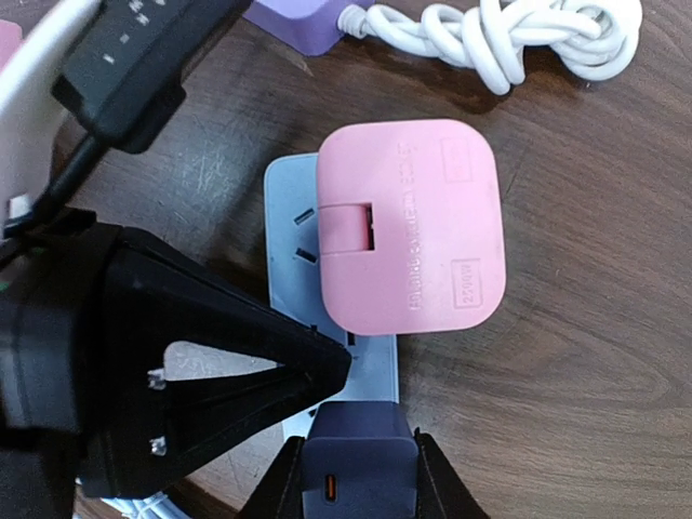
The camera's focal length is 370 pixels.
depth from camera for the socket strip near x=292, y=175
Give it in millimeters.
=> Roughly 127 millimeters.
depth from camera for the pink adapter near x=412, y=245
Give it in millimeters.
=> Roughly 106 millimeters.
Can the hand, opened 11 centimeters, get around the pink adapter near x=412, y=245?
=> Yes.
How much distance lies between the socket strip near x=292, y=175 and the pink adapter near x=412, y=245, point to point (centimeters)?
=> Roughly 5.1 centimeters.
